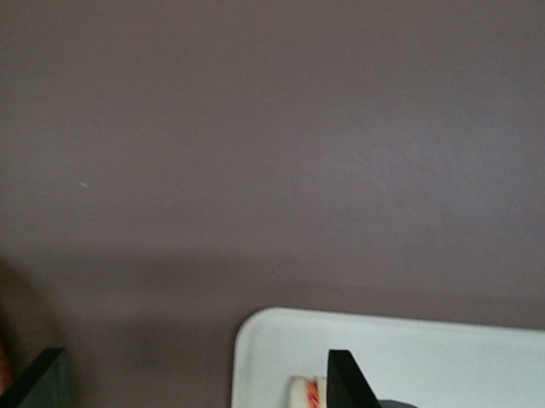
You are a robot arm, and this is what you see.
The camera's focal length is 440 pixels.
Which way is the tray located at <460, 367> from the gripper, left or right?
Right

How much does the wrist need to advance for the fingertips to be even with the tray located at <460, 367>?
6.1 in

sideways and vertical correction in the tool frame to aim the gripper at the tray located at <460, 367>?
7.3 in right and 3.6 in down

